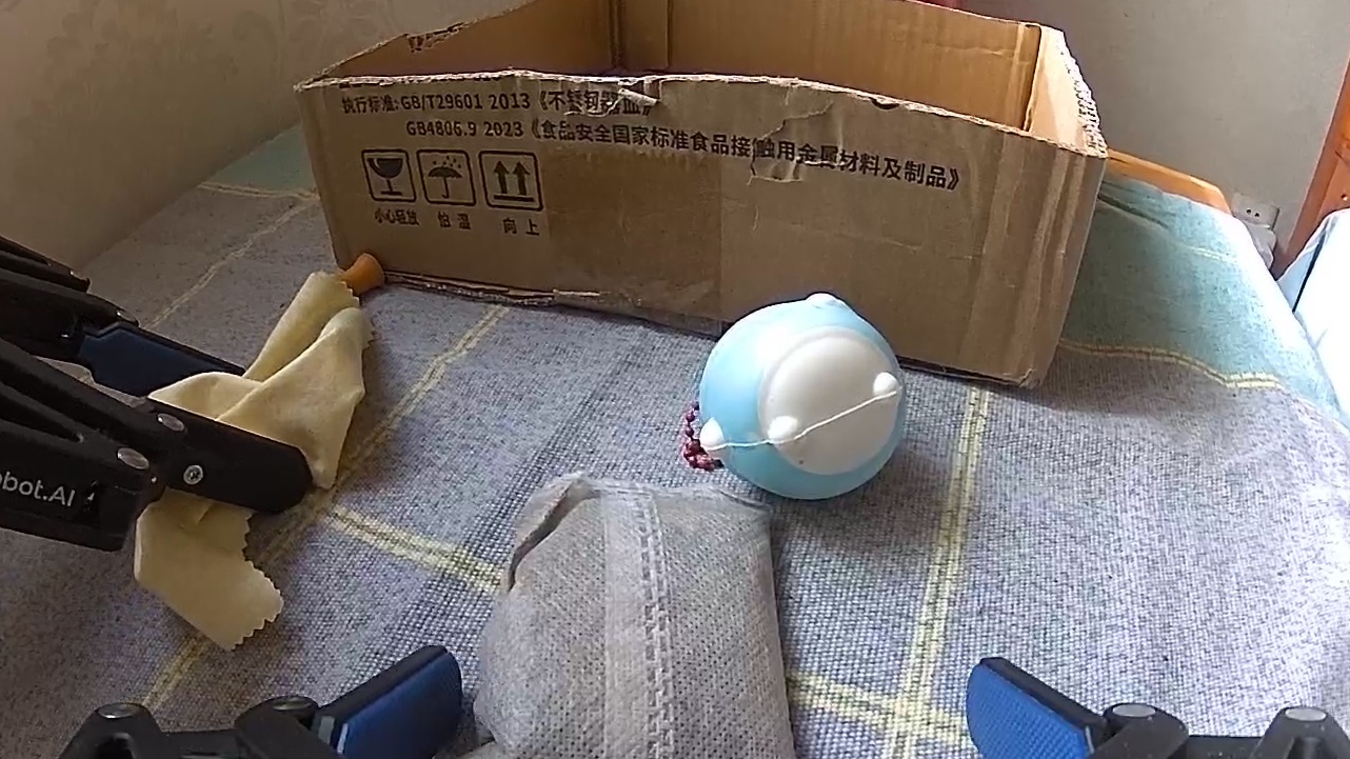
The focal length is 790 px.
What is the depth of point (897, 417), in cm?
16.8
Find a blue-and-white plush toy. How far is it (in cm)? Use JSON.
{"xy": [803, 395], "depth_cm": 16.1}
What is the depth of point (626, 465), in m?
0.197
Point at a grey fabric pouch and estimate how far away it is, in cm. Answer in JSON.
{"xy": [634, 703], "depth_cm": 13.0}
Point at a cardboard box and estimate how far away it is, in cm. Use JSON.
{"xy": [646, 147], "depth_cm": 19.8}
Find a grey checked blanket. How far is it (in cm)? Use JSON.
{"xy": [1160, 527], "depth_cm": 18.2}
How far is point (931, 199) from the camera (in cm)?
18.4
